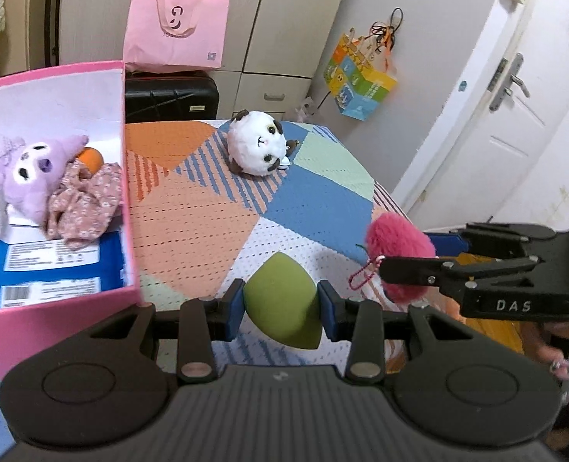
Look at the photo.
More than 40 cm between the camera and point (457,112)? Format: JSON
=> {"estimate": true}
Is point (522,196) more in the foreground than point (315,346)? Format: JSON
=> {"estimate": false}
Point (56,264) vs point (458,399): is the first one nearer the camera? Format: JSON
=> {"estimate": false}
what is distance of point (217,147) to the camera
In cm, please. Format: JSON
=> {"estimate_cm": 36.8}
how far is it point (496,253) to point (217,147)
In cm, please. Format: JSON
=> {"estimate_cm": 34.5}
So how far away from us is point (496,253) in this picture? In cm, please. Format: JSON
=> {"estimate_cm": 18.8}
